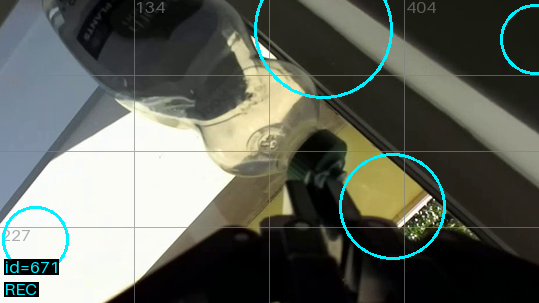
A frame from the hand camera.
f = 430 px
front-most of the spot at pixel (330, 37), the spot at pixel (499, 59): The spot at pixel (499, 59)
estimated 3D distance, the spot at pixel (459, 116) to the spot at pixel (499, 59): 7 cm
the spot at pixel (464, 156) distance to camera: 26 cm
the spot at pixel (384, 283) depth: 10 cm
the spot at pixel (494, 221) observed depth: 25 cm
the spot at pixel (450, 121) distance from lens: 27 cm
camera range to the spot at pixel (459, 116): 24 cm
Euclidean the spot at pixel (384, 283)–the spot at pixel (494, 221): 18 cm
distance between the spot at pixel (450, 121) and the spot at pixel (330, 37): 10 cm
